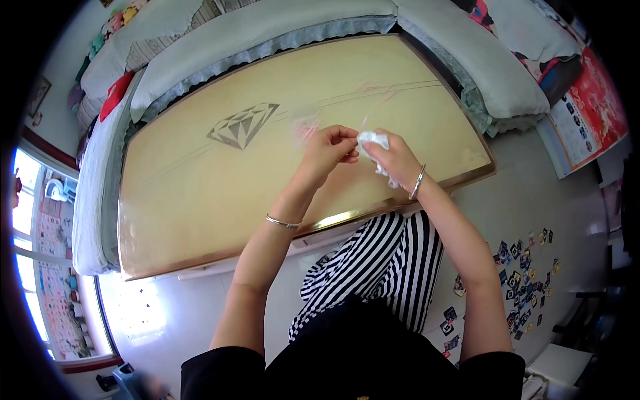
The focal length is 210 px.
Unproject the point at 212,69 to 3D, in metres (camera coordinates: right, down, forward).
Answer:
(-0.656, -0.782, 0.851)

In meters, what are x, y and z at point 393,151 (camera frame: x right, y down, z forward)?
(0.102, -0.081, 0.289)

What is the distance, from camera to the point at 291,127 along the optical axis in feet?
1.563

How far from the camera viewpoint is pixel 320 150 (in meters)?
0.303

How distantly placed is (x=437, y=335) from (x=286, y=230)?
36.13 inches

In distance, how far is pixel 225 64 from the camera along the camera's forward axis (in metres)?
0.867

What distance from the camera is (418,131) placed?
44.8 centimetres

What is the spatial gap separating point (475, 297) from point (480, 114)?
0.850 meters

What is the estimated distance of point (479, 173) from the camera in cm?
41.8

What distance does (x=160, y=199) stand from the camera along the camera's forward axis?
0.463 metres

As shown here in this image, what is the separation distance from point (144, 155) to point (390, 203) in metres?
0.851

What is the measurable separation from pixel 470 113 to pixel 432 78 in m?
0.353

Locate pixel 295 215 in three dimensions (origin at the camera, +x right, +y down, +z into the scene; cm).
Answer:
(-4.8, 1.6, 31.7)

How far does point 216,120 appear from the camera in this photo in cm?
51.7

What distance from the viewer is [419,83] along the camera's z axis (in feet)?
1.599

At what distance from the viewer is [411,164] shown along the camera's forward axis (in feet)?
0.940
